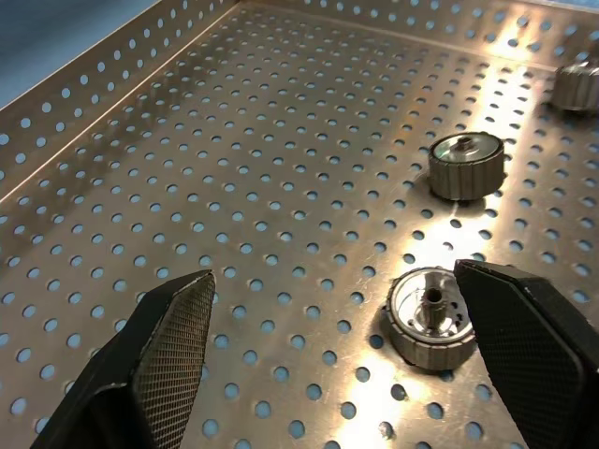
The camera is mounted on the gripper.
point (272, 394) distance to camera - 0.185 m
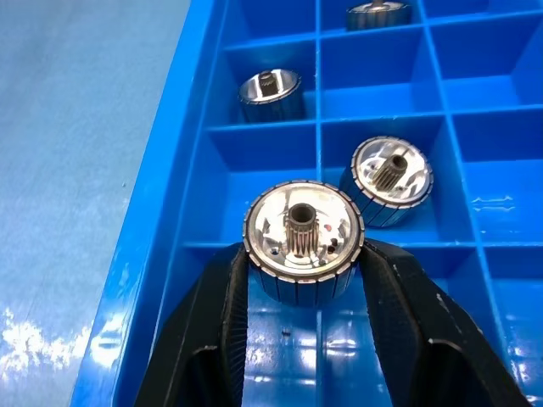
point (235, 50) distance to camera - 0.175 m
